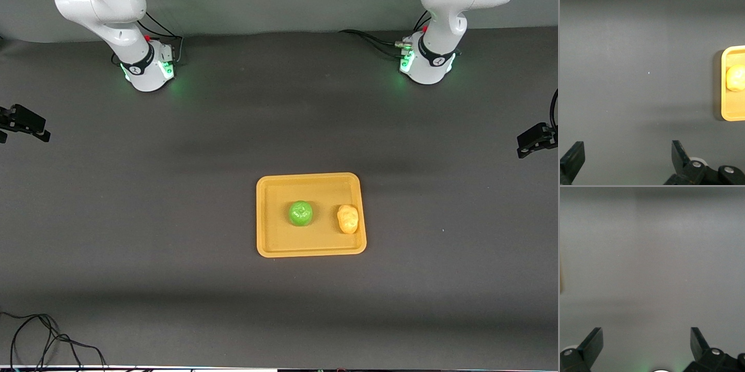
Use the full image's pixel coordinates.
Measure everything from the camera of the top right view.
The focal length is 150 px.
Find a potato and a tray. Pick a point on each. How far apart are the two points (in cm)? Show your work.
Potato: pixel (736, 78), depth: about 48.9 cm
Tray: pixel (740, 114), depth: about 54.4 cm
Gap across the image: about 14.0 cm
Depth gap = 54.4 - 48.9 = 5.5 cm
Straight-line distance = sqrt(gap across the image^2 + depth gap^2) = sqrt(14.0^2 + 5.5^2) = 15.0 cm
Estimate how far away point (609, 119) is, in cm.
57.9
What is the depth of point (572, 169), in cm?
12.2
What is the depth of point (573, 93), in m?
0.568
